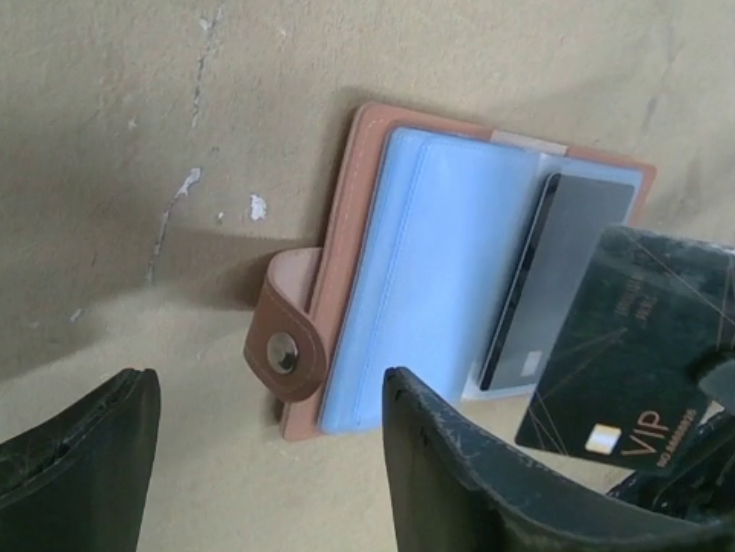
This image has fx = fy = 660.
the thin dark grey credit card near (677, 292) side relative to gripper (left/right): right
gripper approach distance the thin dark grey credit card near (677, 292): 4 cm
